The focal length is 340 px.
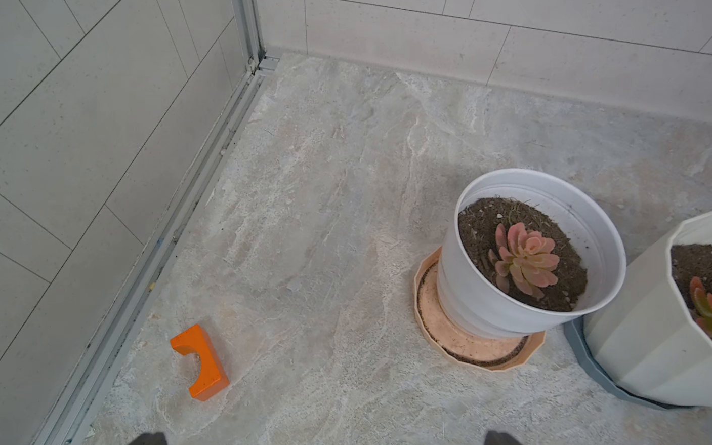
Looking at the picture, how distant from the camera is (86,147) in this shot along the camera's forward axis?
1.070ft

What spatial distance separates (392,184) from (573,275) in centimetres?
22.3

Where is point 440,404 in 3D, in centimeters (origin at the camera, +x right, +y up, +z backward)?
(8.0, -16.5, -32.2)

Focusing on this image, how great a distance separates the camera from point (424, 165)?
1.560 ft

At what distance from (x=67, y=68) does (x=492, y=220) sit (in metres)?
0.405

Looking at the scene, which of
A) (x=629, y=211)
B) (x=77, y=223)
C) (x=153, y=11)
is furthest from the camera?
(x=629, y=211)

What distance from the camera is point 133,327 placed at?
13.26 inches

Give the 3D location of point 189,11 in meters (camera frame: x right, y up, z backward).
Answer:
(-0.217, 0.253, -0.442)

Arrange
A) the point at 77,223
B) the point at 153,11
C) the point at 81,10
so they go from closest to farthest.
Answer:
1. the point at 81,10
2. the point at 77,223
3. the point at 153,11

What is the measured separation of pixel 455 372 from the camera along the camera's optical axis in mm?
339

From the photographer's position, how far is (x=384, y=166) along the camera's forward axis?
1.544 ft

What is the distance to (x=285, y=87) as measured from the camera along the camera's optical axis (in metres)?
0.543

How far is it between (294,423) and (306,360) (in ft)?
0.181

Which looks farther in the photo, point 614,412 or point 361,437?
point 614,412

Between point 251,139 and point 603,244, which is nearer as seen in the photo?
point 603,244

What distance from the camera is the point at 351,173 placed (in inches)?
18.13

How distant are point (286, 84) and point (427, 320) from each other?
0.400 metres

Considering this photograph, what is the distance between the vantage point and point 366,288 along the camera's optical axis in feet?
1.237

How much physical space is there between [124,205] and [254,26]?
0.357m

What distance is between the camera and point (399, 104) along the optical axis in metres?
0.535

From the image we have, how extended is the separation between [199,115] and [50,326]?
1.039ft

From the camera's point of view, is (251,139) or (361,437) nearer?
(361,437)

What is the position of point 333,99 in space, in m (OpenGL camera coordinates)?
(-0.038, 0.173, -0.534)
